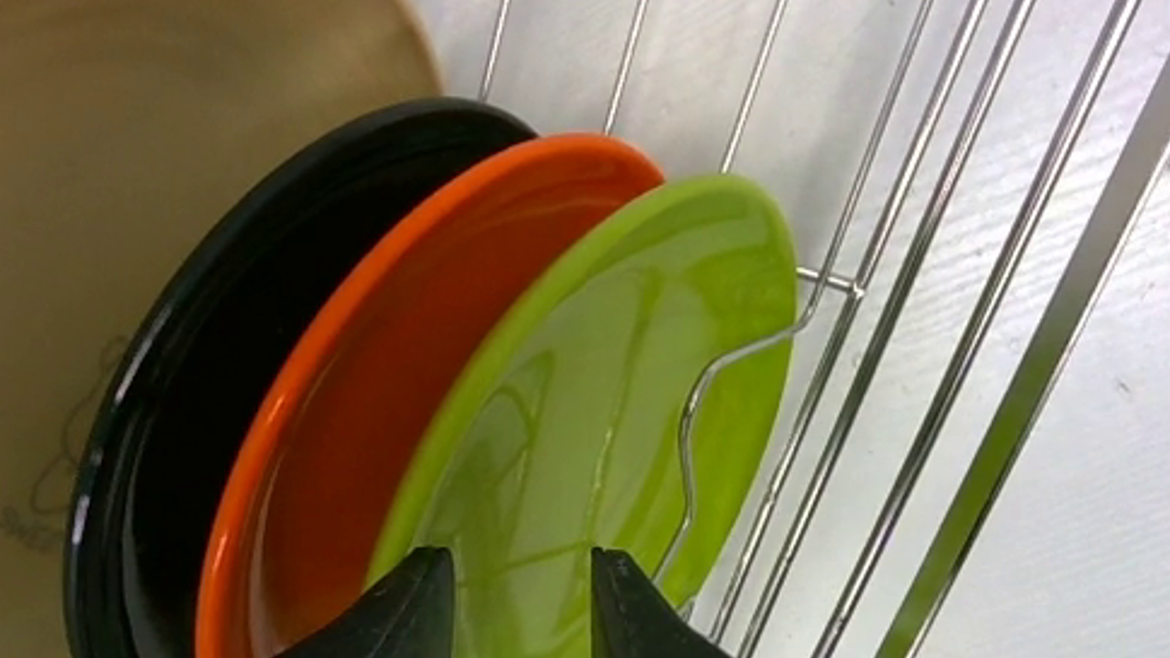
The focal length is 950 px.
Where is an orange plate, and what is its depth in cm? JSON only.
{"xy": [382, 427], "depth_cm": 16.0}
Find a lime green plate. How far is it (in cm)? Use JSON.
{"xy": [572, 427], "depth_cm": 18.5}
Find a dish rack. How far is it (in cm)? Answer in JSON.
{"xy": [1098, 235], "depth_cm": 23.2}
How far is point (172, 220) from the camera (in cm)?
16.1
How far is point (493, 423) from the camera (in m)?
0.163
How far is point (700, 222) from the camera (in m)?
0.175
